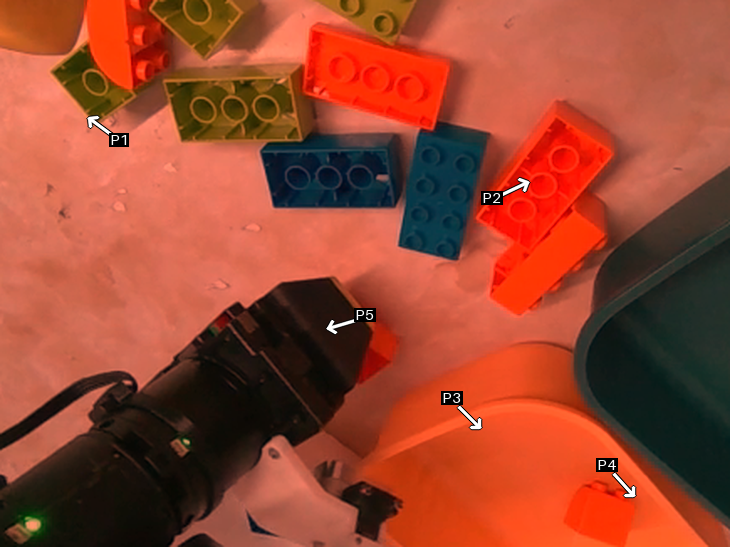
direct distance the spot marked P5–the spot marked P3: 15.5 cm.
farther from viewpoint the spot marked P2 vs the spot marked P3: The spot marked P3.
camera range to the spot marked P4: 41.9 cm.
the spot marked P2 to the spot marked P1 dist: 21.6 cm.
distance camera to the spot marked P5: 31.7 cm.
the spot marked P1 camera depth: 33.4 cm.
